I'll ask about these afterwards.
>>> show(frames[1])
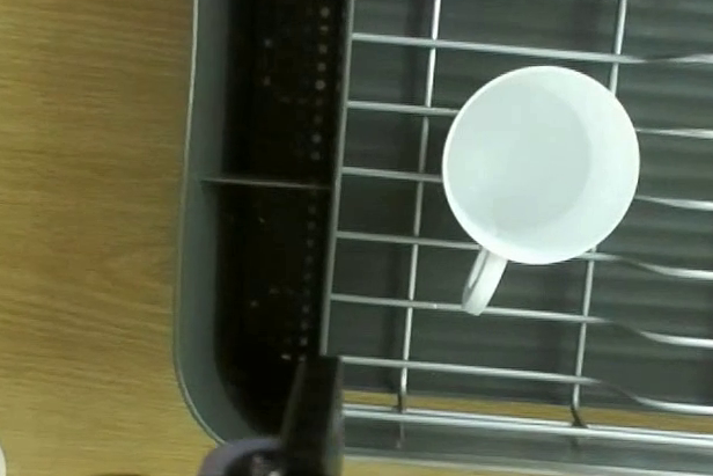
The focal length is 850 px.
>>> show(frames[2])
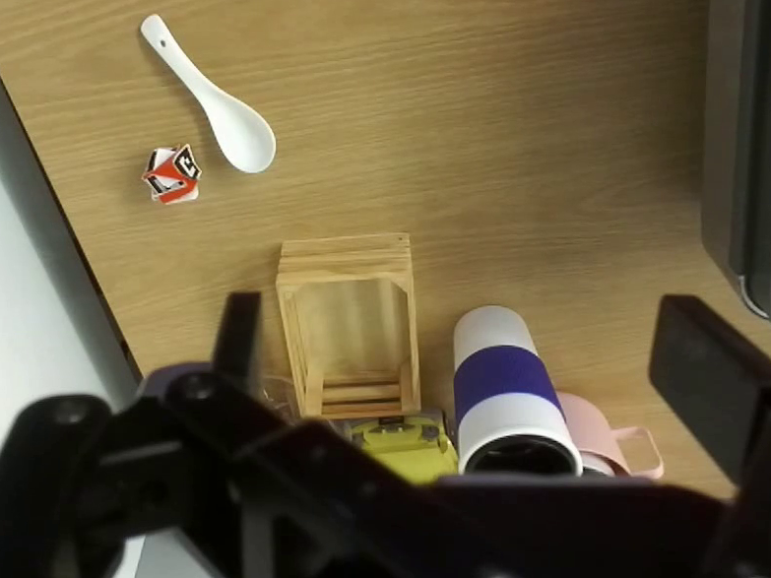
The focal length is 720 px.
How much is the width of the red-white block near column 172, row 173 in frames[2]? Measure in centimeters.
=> roughly 4.5 cm
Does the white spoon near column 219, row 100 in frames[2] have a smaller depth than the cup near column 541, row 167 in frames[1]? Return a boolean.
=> false
